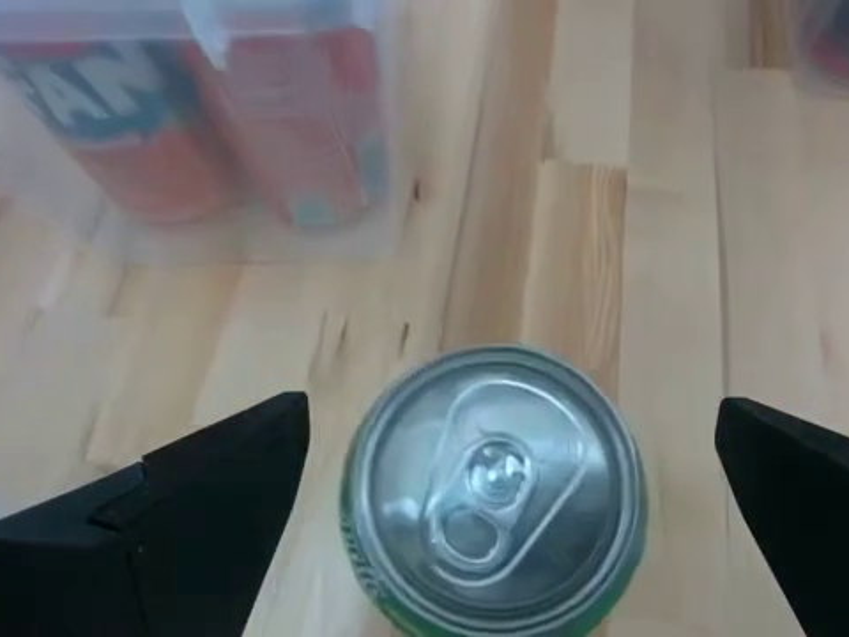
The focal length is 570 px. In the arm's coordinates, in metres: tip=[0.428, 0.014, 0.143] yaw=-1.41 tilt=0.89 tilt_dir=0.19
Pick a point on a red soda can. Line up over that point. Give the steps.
Red soda can: pixel (292, 96)
Where the gripper would land: (517, 431)
Gap right in the image ~ -0.068 m
Gap up in the image ~ 0.120 m
Image right, in the arm's axes = (cos(yaw), sin(yaw)) = (cos(-1.41), sin(-1.41)) = (0.160, -0.987)
Image up, in the arm's axes = (-sin(yaw), cos(yaw)) = (0.987, 0.160)
Move = gap right * image right + gap up * image up = -0.068 * (0.160, -0.987) + 0.120 * (0.987, 0.160) = (0.108, 0.086) m
Target = tip + move = (0.428, 0.014) + (0.108, 0.086) = (0.536, 0.100) m
Length of the move = sqrt(0.108**2 + 0.086**2) = 0.138 m
Lined up already (within 0.02 m)? 0.138 >= 0.02, so no
